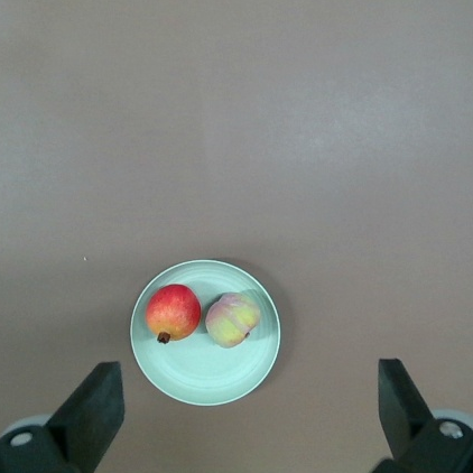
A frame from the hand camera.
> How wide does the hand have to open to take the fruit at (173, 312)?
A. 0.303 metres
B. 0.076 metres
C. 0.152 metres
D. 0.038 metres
B. 0.076 metres
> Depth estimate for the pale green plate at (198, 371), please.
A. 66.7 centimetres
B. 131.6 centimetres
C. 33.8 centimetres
A. 66.7 centimetres
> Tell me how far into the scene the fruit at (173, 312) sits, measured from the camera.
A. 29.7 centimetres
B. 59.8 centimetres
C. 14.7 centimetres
B. 59.8 centimetres
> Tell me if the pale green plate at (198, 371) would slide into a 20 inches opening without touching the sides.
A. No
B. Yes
B. Yes
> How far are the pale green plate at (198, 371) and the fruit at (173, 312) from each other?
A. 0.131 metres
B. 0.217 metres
A. 0.131 metres
